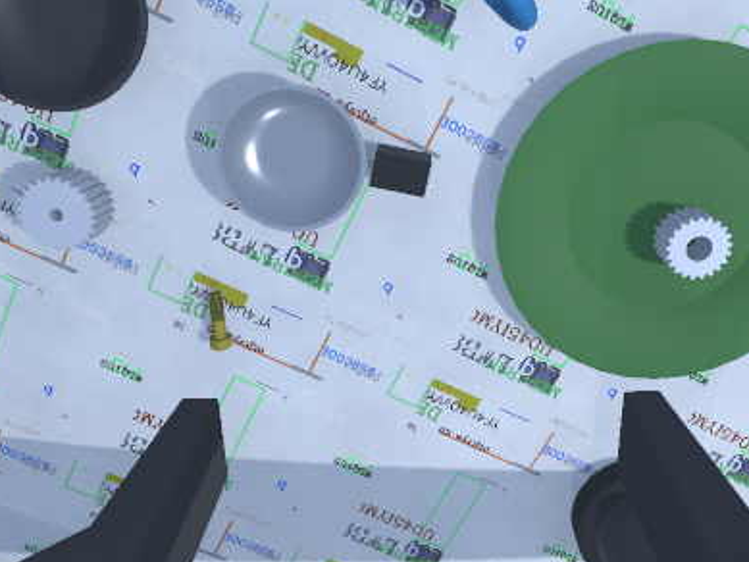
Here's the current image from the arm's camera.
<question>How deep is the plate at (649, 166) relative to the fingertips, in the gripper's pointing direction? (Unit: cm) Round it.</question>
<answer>About 25 centimeters, forward only.</answer>
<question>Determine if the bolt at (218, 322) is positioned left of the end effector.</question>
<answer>Yes.</answer>
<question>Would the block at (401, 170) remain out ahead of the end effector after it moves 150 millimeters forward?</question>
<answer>Yes.</answer>
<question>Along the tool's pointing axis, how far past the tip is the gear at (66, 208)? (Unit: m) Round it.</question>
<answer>Something like 0.23 meters.</answer>
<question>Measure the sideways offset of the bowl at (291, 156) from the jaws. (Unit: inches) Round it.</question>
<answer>3 inches left or so.</answer>
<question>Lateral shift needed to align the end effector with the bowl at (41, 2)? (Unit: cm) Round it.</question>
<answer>It comes to 19 centimeters left.</answer>
